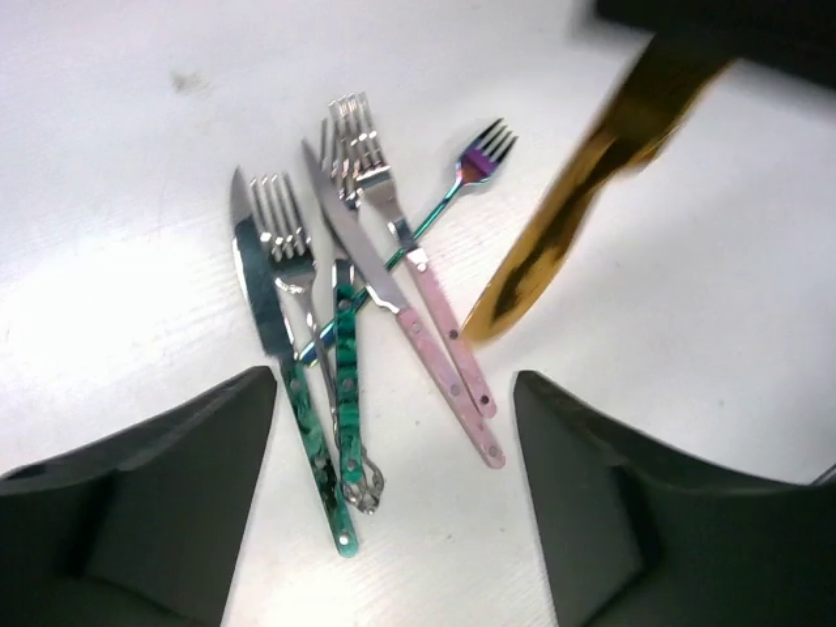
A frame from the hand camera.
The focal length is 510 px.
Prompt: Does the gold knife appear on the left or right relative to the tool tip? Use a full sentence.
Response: To reach the gold knife, the hand has to go right.

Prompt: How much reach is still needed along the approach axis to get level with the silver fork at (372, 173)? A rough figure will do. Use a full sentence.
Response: Ignoring sideways offset, the silver fork at (372, 173) is ahead of the fingertips along the gripper's pointing direction by 194 millimeters.

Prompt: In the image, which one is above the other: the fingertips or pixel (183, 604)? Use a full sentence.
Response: The fingertips appear above pixel (183, 604) in the image.

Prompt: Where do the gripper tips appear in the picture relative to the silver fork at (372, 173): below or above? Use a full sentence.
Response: In the picture, the gripper tips are below the silver fork at (372, 173).

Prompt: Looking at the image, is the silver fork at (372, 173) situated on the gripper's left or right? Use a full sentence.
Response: To center on the silver fork at (372, 173), the arm must translate left.

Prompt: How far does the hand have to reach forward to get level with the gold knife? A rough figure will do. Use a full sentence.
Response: In the gripper's forward direction, the gap from the tips to the gold knife measures 19 millimeters.

